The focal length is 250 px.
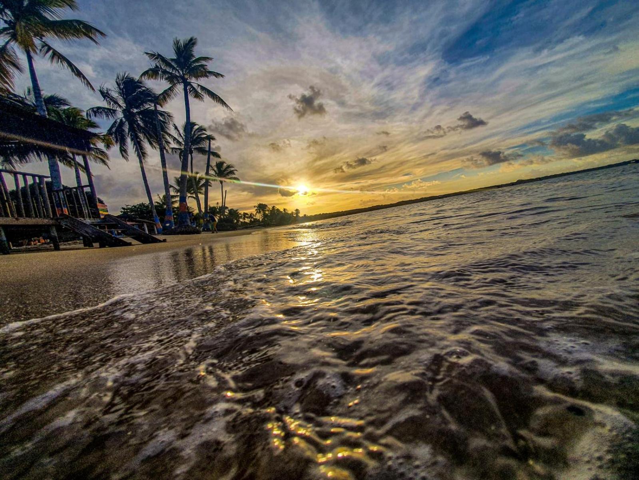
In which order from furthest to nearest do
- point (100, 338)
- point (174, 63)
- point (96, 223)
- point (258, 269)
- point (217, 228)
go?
point (217, 228) → point (174, 63) → point (96, 223) → point (258, 269) → point (100, 338)

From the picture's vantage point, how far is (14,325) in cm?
192

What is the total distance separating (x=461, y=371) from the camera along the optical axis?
101 cm

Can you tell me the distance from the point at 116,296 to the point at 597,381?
3.54 meters

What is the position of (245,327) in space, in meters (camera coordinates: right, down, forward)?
(-0.48, 0.57, 1.64)

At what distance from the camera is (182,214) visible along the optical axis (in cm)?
2062

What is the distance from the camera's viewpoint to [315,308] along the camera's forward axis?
1869 mm

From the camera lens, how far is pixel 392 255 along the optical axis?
3527mm

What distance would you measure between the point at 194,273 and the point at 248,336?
2.48 metres

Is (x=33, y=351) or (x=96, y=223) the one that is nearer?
(x=33, y=351)

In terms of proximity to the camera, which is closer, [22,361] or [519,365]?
[519,365]

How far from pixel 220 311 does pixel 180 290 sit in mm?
1025

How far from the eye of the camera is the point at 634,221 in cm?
337

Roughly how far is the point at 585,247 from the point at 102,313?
15.2 ft

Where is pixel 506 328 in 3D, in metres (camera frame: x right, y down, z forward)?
(0.97, 0.46, 1.30)

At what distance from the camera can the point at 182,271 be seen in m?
3.85

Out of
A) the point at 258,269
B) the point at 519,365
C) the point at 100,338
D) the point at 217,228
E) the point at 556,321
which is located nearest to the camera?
the point at 519,365

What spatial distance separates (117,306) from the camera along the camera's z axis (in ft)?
7.55

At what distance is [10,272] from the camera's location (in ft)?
13.6

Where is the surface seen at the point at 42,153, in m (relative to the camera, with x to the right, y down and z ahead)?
(-14.98, -4.66, 13.59)

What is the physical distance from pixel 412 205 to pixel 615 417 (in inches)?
1436

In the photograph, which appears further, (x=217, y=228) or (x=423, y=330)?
(x=217, y=228)

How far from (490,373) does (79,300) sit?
344 centimetres
